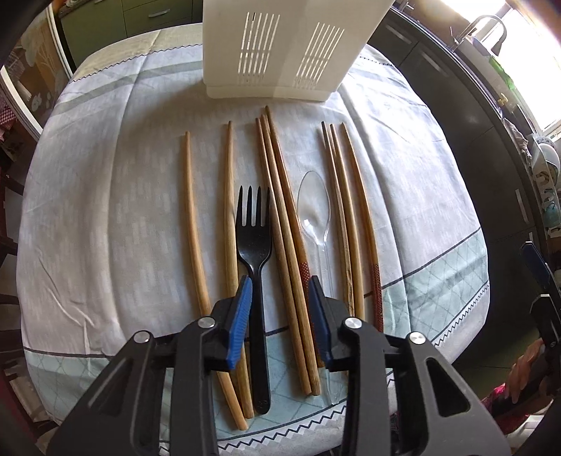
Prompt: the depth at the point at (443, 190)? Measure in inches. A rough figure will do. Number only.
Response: 9

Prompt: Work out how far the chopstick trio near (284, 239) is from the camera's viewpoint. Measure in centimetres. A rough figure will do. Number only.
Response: 15

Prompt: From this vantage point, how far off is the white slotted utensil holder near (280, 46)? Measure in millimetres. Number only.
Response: 124

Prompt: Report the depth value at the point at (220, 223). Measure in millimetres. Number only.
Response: 147

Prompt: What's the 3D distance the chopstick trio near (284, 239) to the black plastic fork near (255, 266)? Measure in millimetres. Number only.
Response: 28

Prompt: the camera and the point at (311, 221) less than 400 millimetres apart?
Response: yes

